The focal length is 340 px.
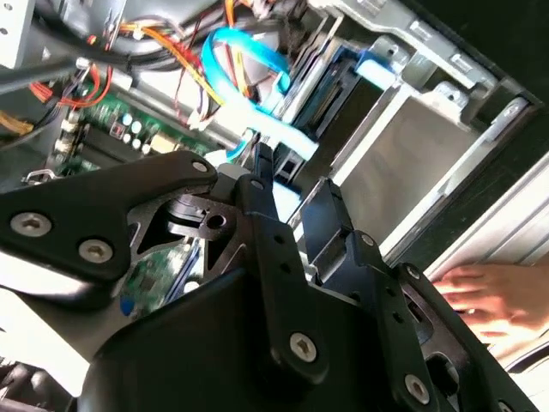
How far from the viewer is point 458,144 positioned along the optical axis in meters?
0.181

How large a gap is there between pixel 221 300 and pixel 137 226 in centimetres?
3.3

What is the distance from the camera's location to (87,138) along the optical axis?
300 mm

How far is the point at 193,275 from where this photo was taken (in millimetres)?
383

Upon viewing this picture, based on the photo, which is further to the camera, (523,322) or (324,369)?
(523,322)

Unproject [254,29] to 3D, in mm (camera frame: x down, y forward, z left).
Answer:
(-111, 214, 12)

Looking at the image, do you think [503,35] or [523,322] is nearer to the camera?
[503,35]

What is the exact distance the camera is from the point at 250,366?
0.063m

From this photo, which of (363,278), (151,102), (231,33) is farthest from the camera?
(151,102)

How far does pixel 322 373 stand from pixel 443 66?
0.429ft

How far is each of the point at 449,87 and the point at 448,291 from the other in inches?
12.22

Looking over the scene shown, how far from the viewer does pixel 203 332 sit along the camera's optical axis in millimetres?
64

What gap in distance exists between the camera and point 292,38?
240 millimetres

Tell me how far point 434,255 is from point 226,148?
208 mm

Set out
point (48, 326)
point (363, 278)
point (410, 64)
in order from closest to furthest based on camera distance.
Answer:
point (48, 326) → point (363, 278) → point (410, 64)

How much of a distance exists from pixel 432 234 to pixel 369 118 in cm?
6.6

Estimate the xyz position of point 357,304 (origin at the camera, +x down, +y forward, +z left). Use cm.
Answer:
(2.8, 9.5, -2.3)

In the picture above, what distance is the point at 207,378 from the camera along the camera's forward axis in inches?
2.26

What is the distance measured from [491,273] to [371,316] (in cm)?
37.7

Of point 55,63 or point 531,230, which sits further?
point 531,230

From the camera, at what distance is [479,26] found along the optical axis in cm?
12.4

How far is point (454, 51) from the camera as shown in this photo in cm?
13.3

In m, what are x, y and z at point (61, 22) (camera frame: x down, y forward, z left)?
(-0.105, 0.194, 0.123)
